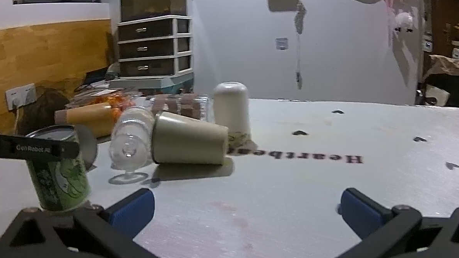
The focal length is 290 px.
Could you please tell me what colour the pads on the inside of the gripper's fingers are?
The pads on the gripper's fingers are blue.

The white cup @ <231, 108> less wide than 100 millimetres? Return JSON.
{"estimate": true}

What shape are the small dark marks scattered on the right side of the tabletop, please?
They are heart-shaped.

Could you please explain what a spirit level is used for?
A spirit level is used to check whether a surface is perfectly horizontal or vertical.

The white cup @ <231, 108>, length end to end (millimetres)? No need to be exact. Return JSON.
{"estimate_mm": 112}

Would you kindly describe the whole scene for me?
A robot gripper faces a pale tabletop with several items grouped towards the left, including a cup on its side, a stemmed glass and a can. Behind them are a small stack of drawers and a plain wall. Some lettering and small dark heart shapes are visible on the tabletop.

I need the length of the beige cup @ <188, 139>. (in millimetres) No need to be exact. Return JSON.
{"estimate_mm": 107}

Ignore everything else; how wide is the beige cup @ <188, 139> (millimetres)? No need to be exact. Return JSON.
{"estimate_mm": 65}

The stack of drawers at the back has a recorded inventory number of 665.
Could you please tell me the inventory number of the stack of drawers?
It is 665.

